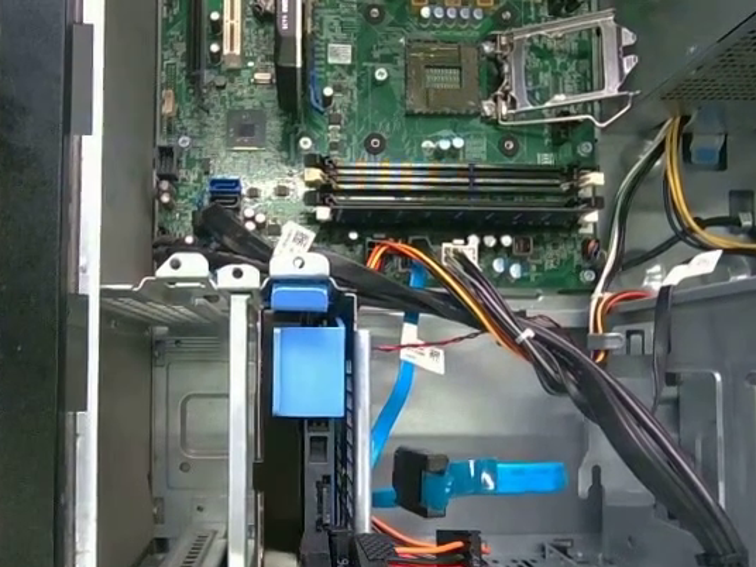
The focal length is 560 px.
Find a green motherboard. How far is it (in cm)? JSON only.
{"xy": [381, 109], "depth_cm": 31.1}
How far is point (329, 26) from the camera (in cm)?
31.4
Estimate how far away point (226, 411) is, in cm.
31.7
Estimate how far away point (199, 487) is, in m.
0.31
